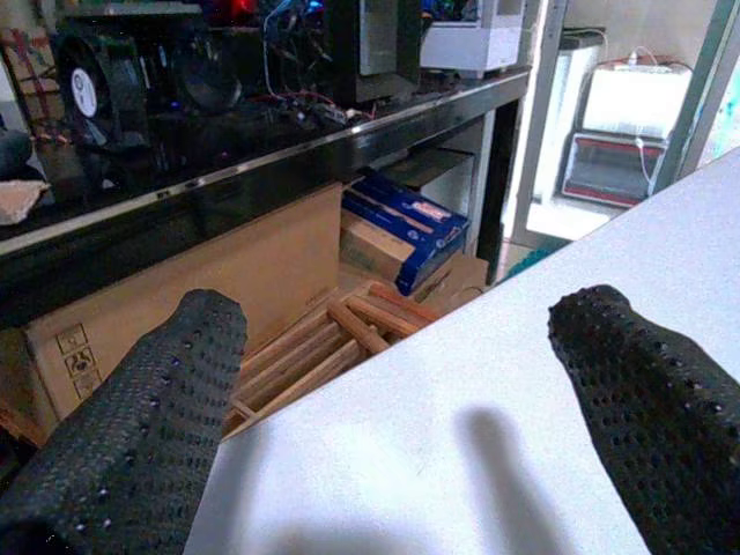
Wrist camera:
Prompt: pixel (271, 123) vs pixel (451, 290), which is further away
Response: Pixel (451, 290)

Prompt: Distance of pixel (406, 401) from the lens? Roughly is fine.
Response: 17 cm

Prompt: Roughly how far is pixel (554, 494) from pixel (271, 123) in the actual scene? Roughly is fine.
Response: 56 cm

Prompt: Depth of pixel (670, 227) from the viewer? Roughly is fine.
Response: 28 cm

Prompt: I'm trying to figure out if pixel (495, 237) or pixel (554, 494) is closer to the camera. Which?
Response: Pixel (554, 494)

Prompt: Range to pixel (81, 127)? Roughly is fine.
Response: 52 cm

